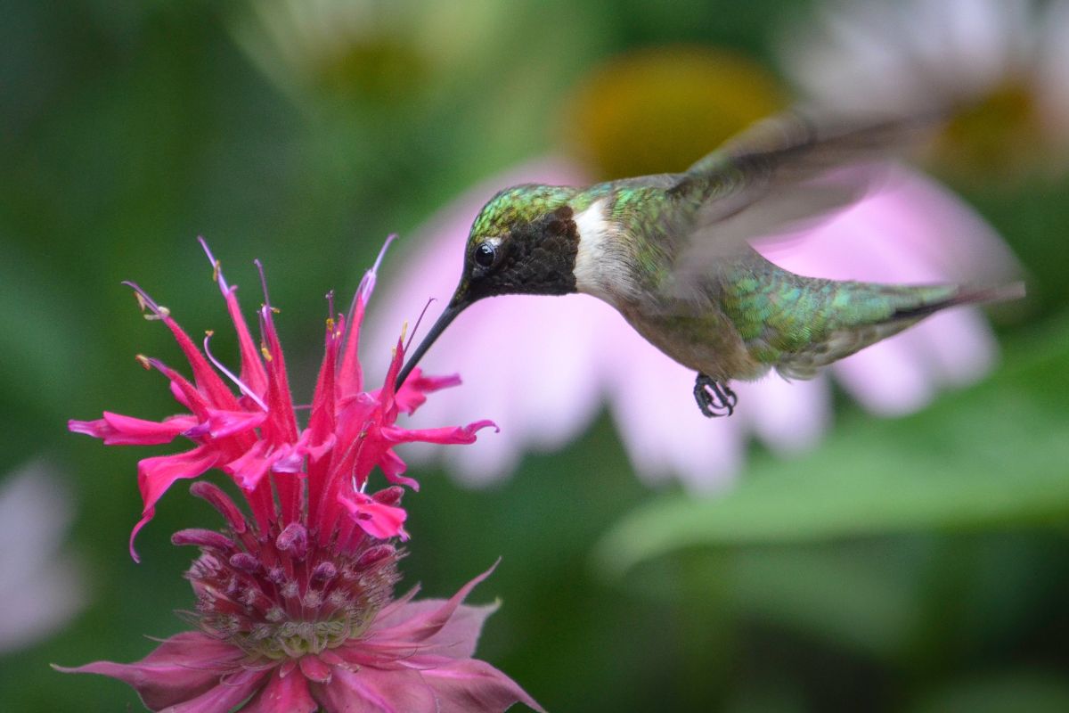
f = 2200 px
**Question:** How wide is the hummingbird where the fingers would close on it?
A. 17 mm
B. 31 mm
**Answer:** B

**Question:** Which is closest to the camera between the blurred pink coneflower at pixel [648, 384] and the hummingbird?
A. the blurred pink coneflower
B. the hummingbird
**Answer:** B

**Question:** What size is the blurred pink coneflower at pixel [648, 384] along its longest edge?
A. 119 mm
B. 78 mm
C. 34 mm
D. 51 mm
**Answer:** A

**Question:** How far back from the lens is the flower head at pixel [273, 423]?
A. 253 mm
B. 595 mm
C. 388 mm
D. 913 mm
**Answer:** A

